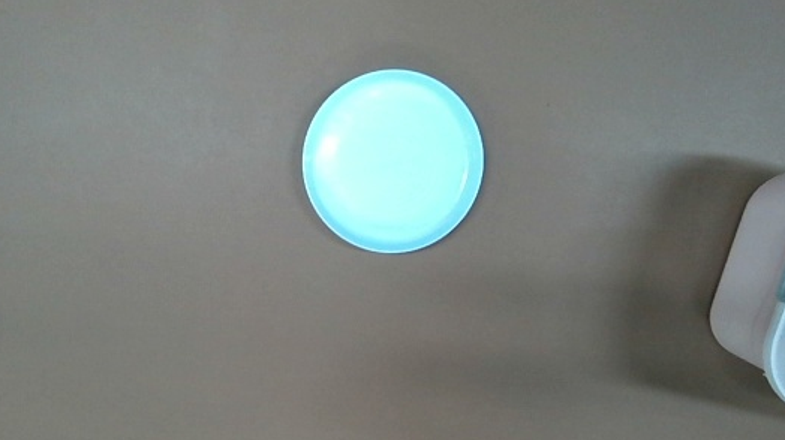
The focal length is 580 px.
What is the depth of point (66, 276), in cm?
64.8
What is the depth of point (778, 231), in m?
0.52
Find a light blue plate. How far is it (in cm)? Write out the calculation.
Pixel: (391, 145)
Opposite edges: (393, 71), (393, 252)
Apparent span = 252 − 71 = 181 px
Real span ≈ 18.5 cm
Distance = focal length × real span ÷ apparent span = 580 × 18.5 ÷ 181 = 59.3 cm
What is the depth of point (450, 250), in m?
0.63
